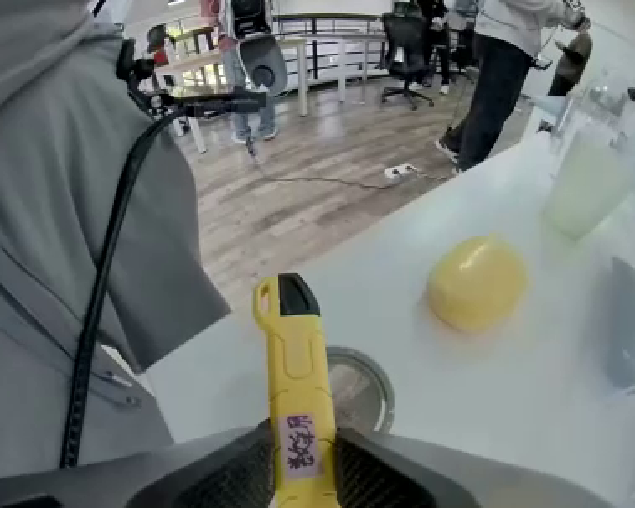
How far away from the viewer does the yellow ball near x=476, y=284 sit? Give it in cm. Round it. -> 17 cm
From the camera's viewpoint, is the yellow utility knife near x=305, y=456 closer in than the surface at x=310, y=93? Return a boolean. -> True
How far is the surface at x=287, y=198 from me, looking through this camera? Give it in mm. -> 1546 mm
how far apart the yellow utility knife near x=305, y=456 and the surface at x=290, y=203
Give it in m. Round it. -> 1.48 m
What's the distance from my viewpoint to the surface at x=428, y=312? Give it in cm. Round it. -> 17 cm
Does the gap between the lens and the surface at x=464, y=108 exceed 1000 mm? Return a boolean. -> True
